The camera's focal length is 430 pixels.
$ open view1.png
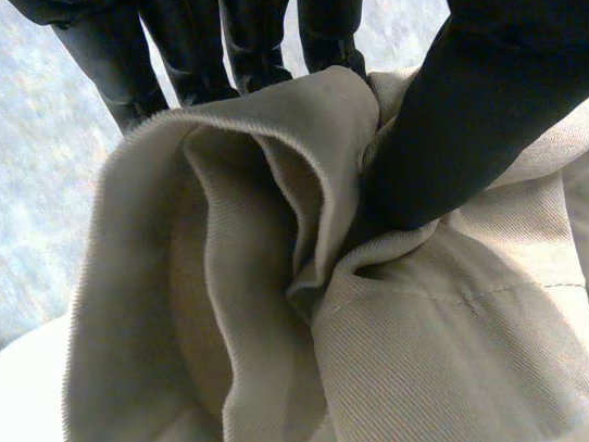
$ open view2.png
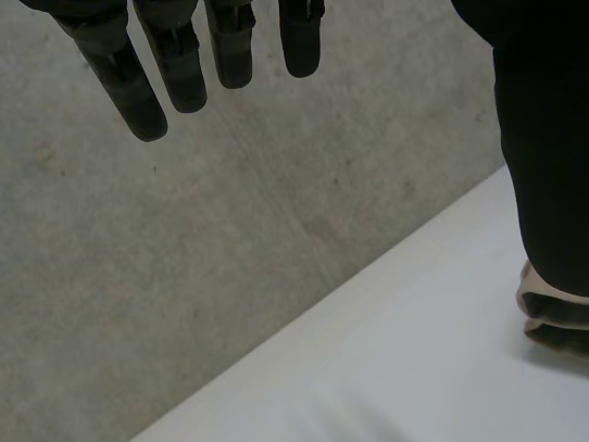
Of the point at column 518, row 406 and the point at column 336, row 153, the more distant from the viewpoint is the point at column 336, row 153.
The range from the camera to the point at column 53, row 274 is 60.9 centimeters.
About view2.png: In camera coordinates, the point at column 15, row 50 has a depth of 60.2 centimeters.
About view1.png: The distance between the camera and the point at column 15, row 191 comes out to 63.0 centimeters.
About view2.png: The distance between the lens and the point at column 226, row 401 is 57.0 centimeters.
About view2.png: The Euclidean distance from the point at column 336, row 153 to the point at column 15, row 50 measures 48.0 centimeters.
